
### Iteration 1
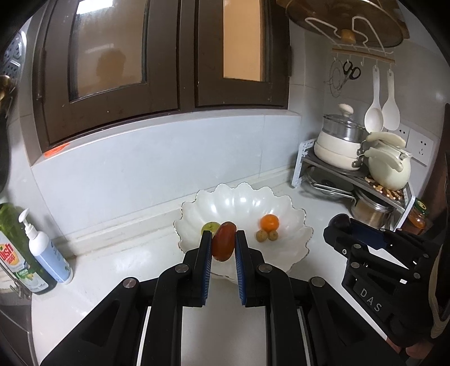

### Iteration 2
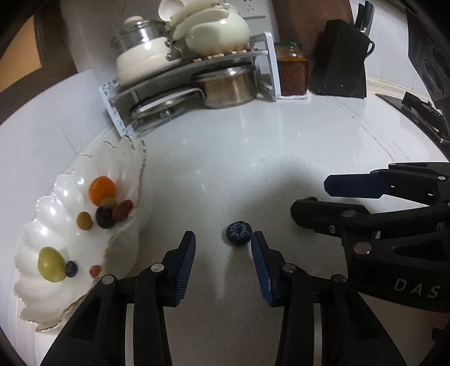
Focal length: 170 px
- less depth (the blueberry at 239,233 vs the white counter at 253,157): the blueberry
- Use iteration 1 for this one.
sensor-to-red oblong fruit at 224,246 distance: 4.5 inches
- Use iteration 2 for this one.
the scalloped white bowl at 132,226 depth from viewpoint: 4.4 inches
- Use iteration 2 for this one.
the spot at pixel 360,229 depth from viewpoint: 2.3 inches
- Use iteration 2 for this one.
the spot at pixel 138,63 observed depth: 10.4 inches
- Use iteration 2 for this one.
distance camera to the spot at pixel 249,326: 3.8 inches
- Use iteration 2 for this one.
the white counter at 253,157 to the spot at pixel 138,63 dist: 12.7 inches
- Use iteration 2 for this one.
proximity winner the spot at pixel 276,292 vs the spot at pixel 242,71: the spot at pixel 276,292
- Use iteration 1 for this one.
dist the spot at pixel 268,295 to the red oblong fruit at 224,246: 2.1 inches
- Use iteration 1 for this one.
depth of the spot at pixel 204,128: 14.4 inches
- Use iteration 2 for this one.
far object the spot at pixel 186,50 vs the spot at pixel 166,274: the spot at pixel 186,50
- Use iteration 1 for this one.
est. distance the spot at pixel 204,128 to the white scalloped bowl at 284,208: 10.7 inches
